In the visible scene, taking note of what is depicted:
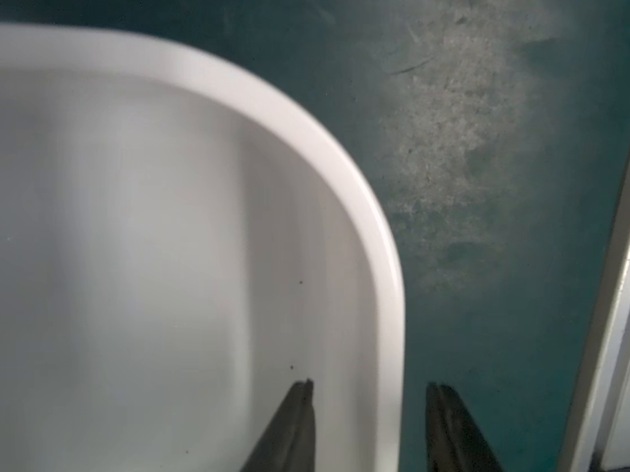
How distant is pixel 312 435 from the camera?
97 mm

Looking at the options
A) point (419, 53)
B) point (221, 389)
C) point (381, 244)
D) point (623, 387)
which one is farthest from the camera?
point (623, 387)

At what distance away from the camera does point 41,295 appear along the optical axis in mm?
132

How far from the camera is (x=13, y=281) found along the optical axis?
13.0 cm

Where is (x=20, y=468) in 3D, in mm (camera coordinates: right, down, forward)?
(-94, 70, 151)

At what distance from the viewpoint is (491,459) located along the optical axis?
6.9 cm

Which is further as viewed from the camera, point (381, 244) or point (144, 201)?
point (144, 201)

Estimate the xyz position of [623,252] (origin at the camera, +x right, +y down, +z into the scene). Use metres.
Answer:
(0.139, 0.008, 0.154)

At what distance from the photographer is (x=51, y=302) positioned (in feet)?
0.44

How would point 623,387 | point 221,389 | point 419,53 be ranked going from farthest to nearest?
point 623,387, point 221,389, point 419,53

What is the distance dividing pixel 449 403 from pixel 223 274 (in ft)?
0.26

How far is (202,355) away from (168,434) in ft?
0.10

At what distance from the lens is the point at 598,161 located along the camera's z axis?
13.7cm

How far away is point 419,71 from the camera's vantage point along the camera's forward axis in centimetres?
12.1

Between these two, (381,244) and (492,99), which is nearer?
(381,244)

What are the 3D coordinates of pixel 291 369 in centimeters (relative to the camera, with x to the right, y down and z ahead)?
(-0.7, 4.2, 13.8)

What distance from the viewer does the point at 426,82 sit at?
12.3 cm

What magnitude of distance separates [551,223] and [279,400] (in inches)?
4.85

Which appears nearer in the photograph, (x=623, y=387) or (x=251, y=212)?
(x=251, y=212)

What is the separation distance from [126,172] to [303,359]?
0.08 m

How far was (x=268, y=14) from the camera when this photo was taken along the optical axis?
0.11m

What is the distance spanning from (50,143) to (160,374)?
0.08m
